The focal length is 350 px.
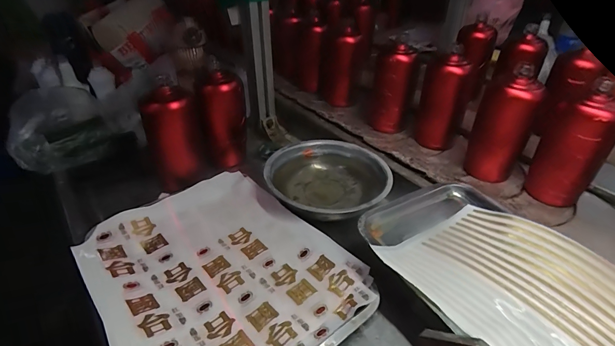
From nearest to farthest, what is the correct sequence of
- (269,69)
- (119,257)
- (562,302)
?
(562,302) → (119,257) → (269,69)

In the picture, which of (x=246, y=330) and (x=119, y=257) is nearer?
(x=246, y=330)

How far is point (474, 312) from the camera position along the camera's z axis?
36.2cm

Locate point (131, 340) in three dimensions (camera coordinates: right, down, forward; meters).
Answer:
(-0.178, 0.170, 0.353)

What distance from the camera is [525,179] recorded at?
582mm

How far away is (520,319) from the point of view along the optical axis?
358mm

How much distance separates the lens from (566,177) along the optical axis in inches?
20.39

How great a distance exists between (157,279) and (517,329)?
41.1 centimetres

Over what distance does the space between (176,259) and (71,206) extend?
255mm

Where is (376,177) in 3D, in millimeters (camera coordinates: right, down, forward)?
(116, 8, 581)

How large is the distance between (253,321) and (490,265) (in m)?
0.292

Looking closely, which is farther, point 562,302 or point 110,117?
point 110,117

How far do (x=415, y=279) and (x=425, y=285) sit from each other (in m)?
0.012

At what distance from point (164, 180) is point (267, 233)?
0.733ft

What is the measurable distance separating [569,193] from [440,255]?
259 mm

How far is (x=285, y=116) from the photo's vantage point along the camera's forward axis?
2.641 ft

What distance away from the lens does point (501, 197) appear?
56.0 cm

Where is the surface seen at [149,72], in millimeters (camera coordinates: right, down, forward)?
(-354, -225, 776)

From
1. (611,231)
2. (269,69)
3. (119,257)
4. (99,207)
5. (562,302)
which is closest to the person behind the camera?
(562,302)

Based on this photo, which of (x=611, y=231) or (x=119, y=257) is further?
(x=611, y=231)

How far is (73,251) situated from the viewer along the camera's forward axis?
1.426 feet

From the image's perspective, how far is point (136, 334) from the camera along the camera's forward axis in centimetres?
36.1
